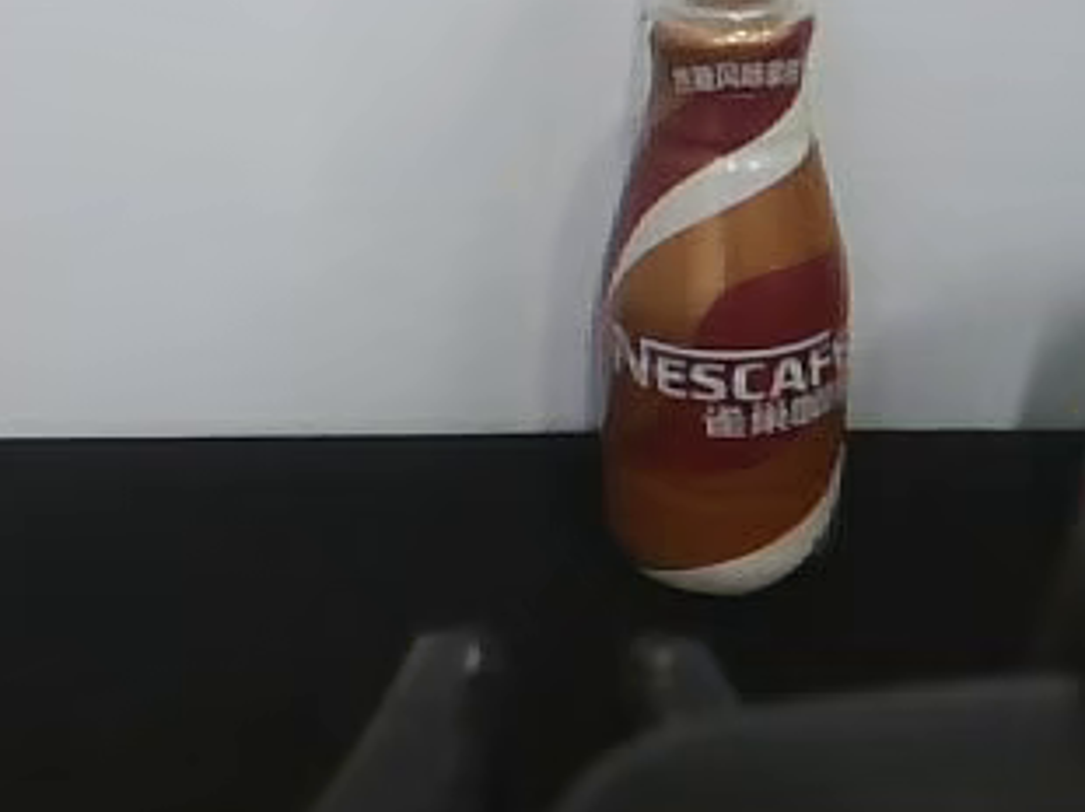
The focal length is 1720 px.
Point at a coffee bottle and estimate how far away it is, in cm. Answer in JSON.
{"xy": [726, 239], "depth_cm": 36.9}
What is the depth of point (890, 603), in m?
0.389
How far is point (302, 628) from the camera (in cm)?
38.7
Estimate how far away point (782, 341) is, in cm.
37.5
